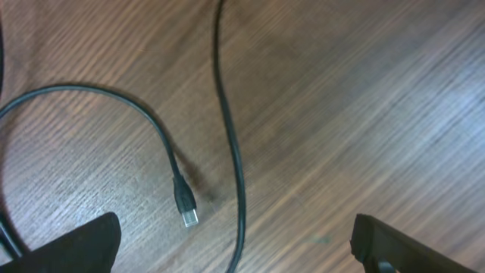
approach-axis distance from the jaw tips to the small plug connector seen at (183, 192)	2 inches.
